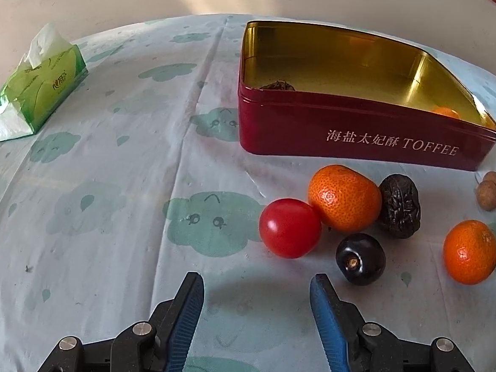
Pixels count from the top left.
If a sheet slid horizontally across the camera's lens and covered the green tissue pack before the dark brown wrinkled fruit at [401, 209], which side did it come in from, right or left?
left
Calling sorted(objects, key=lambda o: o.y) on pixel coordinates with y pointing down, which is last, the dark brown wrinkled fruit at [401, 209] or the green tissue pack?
the dark brown wrinkled fruit
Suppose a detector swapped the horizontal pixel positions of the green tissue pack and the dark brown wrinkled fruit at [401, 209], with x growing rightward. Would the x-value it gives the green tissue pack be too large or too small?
too large
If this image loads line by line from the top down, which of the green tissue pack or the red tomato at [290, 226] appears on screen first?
the green tissue pack
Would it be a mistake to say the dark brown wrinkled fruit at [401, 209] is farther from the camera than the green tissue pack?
yes
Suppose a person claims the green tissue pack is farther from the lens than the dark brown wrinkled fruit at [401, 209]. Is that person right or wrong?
right
